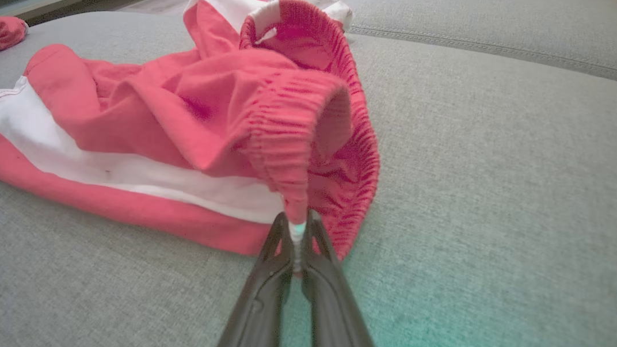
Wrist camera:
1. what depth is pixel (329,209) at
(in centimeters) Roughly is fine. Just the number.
12
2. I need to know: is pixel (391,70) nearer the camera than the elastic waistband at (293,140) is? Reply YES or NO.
NO
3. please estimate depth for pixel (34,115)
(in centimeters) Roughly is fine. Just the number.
17
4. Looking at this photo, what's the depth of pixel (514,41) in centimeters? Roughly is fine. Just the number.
42
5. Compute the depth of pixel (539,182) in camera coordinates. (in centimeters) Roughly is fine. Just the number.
15
